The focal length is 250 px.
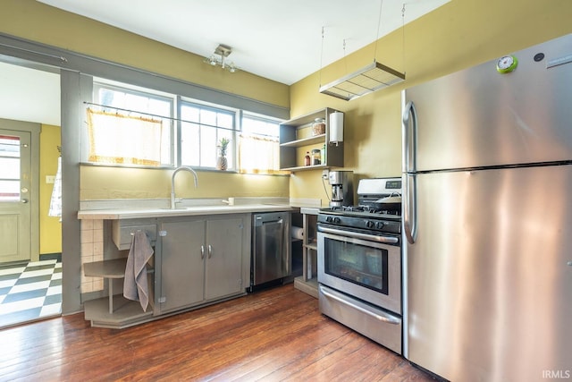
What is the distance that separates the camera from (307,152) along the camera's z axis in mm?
3670

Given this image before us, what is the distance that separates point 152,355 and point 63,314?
1.22 meters

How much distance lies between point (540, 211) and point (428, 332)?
36.8 inches

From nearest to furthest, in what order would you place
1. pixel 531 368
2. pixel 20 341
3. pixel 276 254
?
pixel 531 368
pixel 20 341
pixel 276 254

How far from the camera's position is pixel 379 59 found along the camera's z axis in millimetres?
2738

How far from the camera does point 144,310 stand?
2.23m

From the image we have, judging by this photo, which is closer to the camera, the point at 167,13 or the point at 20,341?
the point at 20,341

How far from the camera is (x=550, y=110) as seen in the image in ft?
3.87

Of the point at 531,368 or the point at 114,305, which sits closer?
the point at 531,368

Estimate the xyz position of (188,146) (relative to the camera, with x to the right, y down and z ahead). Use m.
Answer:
(-1.20, -0.55, 3.11)

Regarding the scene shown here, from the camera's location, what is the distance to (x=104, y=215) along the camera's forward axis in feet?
6.93

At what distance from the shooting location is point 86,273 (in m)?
2.17

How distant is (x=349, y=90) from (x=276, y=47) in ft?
3.24

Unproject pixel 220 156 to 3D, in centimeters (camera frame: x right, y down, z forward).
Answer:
(-85, -45, 327)

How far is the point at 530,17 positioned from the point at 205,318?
3502mm

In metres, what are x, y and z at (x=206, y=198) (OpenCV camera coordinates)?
(-1.00, 0.09, 3.17)

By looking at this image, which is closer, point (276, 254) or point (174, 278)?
point (174, 278)

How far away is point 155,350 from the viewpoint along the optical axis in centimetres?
186

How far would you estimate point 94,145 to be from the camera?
96.3 inches

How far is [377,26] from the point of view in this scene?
2.54 metres

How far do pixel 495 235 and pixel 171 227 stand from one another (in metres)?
2.37

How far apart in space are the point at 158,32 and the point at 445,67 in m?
2.84

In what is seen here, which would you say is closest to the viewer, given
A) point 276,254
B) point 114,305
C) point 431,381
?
point 431,381
